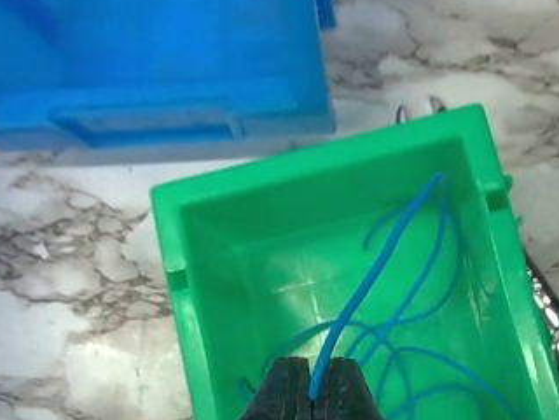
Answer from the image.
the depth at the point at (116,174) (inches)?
It's 13.4 inches away.
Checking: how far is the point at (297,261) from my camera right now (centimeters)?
About 31.0 centimeters.
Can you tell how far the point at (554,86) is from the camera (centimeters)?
Roughly 30.9 centimeters.
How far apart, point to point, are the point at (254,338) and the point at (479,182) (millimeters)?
Looks like 126 millimeters.
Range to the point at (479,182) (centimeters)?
Approximately 22.6 centimeters.
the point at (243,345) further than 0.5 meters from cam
No
